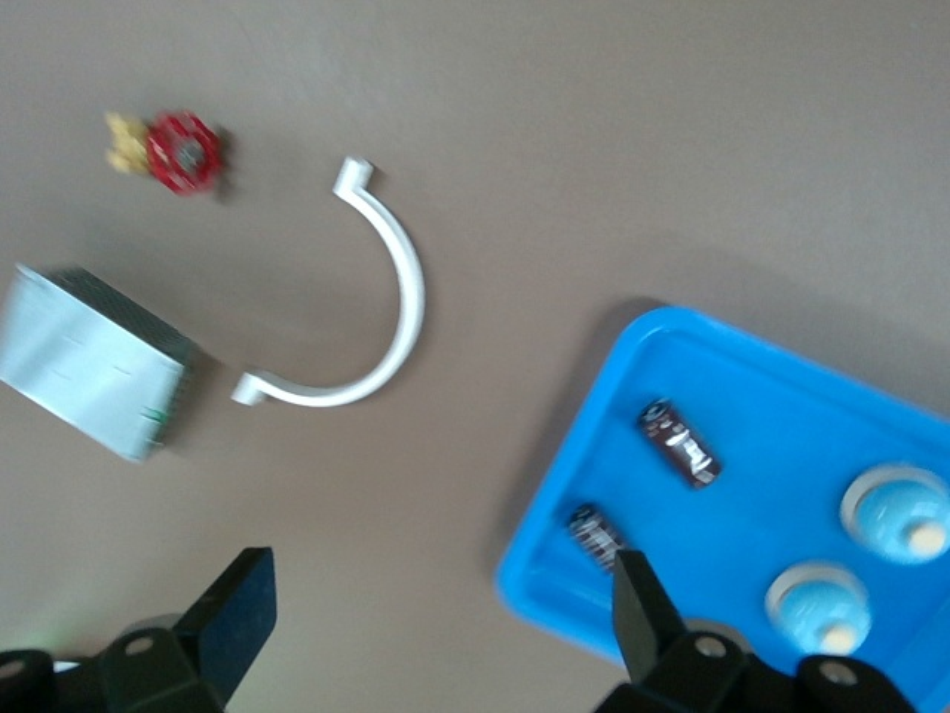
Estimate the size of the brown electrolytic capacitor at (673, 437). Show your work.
True size ≈ 6.5 cm
Edge pixels: (646, 407), (712, 479)
Size in the image = √((712 − 646)² + (479 − 407)²) = 98 px
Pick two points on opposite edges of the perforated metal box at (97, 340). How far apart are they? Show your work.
True size ≈ 10.4 cm
Edge pixels: (52, 412), (125, 297)
Size in the image = √((125 − 52)² + (412 − 297)²) = 136 px
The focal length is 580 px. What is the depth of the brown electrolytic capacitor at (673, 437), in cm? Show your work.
Depth = focal length × true size ÷ size in the image = 580 × 6.5 ÷ 98 = 38.5 cm
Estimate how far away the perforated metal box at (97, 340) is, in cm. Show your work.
Depth = focal length × true size ÷ size in the image = 580 × 10.4 ÷ 136 = 44.4 cm
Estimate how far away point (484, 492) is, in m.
0.45
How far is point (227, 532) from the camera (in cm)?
49.3
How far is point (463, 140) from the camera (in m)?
0.38
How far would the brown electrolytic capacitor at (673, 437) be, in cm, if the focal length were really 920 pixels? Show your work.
Depth = focal length × true size ÷ size in the image = 920 × 6.5 ÷ 98 = 61.0 cm
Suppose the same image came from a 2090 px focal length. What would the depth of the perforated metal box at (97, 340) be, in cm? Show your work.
Depth = focal length × true size ÷ size in the image = 2090 × 10.4 ÷ 136 = 159.8 cm
